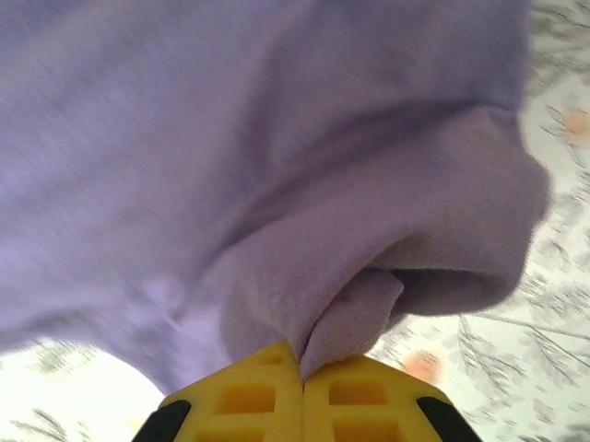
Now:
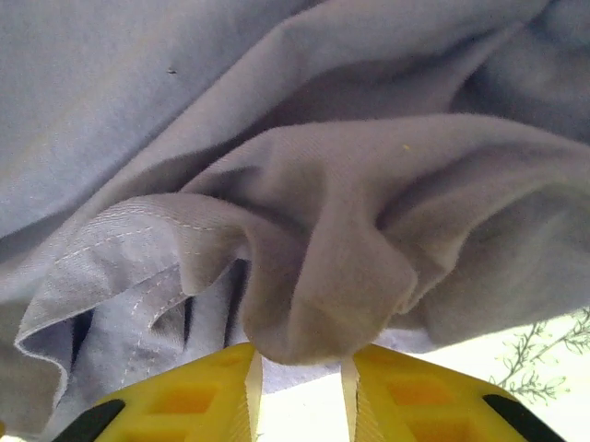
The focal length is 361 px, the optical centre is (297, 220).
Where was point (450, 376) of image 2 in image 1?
on the gripper
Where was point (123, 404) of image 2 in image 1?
on the gripper
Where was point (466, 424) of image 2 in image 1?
on the gripper
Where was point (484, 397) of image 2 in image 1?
on the gripper
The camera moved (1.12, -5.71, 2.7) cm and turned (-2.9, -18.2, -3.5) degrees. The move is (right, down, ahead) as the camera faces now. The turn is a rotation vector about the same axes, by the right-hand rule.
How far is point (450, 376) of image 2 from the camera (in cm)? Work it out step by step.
In image 1: it moves with the camera, so can't triangulate
Depth by eye ≈ 7.0 cm
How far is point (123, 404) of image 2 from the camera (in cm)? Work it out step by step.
In image 1: it moves with the camera, so can't triangulate
Depth by eye ≈ 6.2 cm
